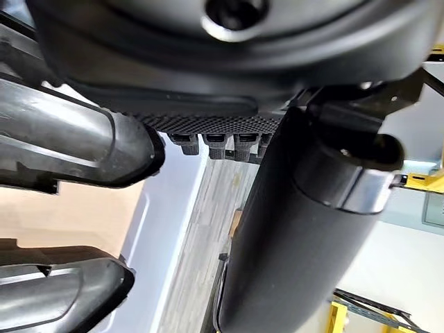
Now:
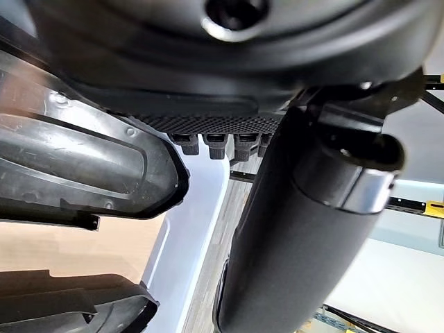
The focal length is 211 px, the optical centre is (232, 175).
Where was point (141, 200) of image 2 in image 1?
[111, 169]
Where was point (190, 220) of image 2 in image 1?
[169, 192]
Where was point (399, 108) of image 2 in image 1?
on the gripper
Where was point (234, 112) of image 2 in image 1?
on the gripper
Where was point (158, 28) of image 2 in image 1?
on the gripper
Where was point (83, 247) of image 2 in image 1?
[46, 216]
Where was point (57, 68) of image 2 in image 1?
on the gripper
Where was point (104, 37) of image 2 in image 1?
on the gripper
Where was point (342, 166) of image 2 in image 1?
on the gripper
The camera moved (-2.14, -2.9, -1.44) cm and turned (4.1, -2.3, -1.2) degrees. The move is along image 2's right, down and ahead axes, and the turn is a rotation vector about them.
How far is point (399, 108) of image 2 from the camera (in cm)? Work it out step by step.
In image 1: it moves with the camera, so can't triangulate
Estimated depth ≈ 5.5 cm
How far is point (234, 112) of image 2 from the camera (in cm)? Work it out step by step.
In image 1: it moves with the camera, so can't triangulate
Estimated depth ≈ 6.5 cm
